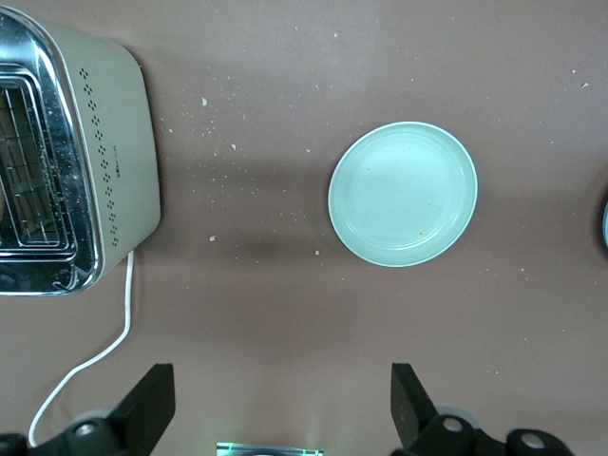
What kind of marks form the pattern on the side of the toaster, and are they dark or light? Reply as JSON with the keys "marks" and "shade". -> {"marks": "small dots in clusters along a line", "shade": "dark"}
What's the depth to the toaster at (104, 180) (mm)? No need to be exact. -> 346 mm
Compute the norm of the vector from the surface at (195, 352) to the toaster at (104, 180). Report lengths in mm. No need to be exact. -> 350 mm
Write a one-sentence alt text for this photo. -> A view from above of a cream and chrome toaster and a pale green plate on a crumb-strewn brownish-grey surface, with black gripper parts at the bottom edge.
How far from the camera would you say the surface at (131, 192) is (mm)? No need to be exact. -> 404 mm
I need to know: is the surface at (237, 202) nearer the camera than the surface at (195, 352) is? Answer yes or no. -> yes
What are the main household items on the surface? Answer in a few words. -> A toaster and a plate
